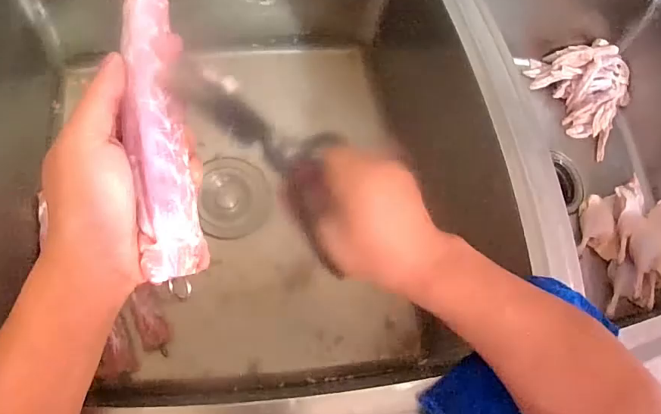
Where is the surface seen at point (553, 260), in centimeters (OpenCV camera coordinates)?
(20.2, 4.3, 38.1)

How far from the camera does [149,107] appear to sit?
0.22 m

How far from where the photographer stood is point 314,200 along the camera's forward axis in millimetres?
304

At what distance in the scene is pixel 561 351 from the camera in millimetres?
274

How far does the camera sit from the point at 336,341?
557 mm

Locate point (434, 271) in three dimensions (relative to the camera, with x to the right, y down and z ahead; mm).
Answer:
(72, 42, 311)

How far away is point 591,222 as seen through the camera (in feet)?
2.30

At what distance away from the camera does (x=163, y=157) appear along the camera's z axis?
222 mm

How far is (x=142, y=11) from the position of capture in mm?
217

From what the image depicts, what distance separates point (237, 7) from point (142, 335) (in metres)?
0.46

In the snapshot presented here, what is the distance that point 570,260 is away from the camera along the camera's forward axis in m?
0.39

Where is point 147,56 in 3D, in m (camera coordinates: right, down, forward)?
(-0.090, -0.078, 0.217)

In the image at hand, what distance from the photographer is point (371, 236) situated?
309 mm
